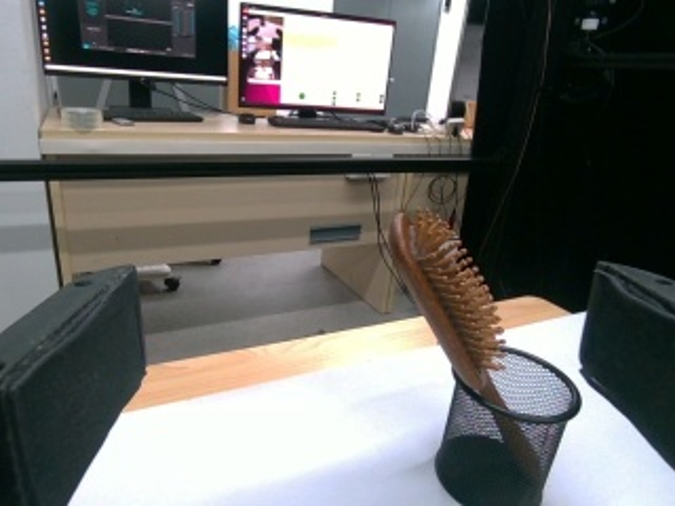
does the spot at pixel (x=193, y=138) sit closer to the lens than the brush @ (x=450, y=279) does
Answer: no
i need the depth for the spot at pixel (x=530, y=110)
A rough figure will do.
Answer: 141 cm
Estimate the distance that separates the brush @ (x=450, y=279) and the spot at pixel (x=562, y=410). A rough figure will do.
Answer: 14 cm
